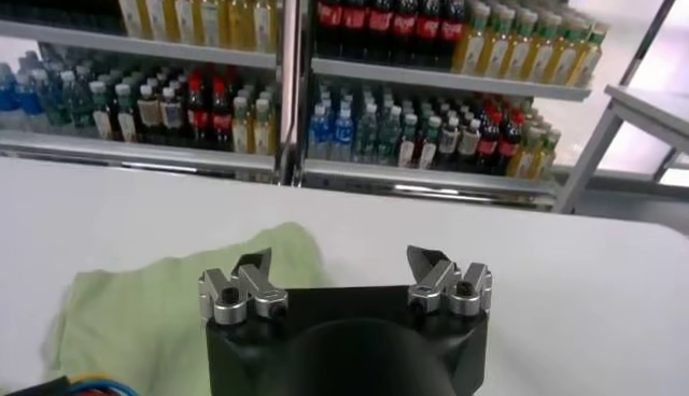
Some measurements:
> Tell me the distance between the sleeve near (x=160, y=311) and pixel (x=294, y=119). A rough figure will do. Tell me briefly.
The sleeve near (x=160, y=311) and pixel (x=294, y=119) are 90 cm apart.
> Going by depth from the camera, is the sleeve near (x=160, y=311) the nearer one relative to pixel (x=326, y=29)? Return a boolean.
true
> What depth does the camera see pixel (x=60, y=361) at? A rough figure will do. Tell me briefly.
The camera is separated from pixel (x=60, y=361) by 19 cm.
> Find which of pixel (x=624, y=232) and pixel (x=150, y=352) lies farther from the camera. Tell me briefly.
Of pixel (x=624, y=232) and pixel (x=150, y=352), the camera is farther from pixel (x=624, y=232).
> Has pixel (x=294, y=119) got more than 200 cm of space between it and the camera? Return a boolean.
false
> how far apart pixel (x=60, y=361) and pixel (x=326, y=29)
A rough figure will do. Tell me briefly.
The actual distance between pixel (x=60, y=361) and pixel (x=326, y=29) is close to 101 cm.
